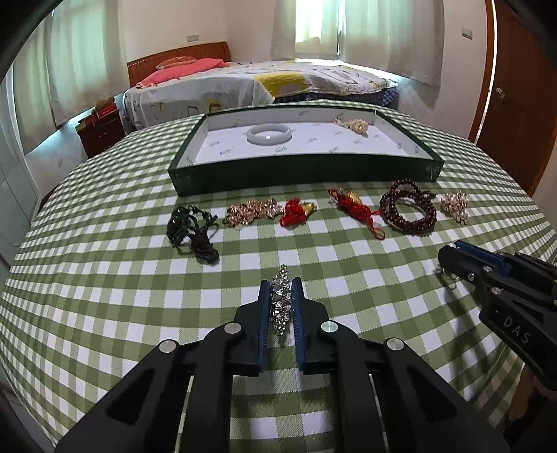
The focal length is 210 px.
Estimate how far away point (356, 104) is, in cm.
54.0
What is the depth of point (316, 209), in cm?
19.3
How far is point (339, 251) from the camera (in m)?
0.16
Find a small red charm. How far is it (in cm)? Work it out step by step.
Location: (296, 213)
Edges: (284, 210), (306, 218)
Size in the image = √((306 − 284)² + (218 − 210)²) = 23 px
Actual size ≈ 2.0 cm
Distance from the camera = focal length × actual size / size in the image = 210 × 2.0 / 23 = 18.3 cm
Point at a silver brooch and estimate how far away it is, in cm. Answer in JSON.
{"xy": [281, 296], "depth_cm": 12.1}
